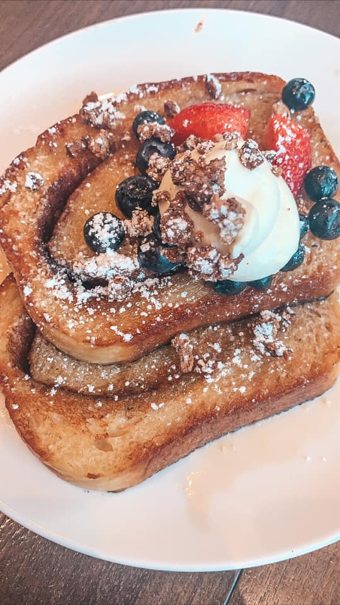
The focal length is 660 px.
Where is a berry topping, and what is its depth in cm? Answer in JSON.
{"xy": [209, 121], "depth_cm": 23.3}
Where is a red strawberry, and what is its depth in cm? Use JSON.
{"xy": [289, 149], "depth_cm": 23.4}
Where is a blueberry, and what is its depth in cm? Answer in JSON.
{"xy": [135, 195], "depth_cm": 22.7}
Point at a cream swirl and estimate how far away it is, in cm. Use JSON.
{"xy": [259, 218], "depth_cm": 20.4}
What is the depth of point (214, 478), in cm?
22.8
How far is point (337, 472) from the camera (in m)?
0.227
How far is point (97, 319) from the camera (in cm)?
22.7
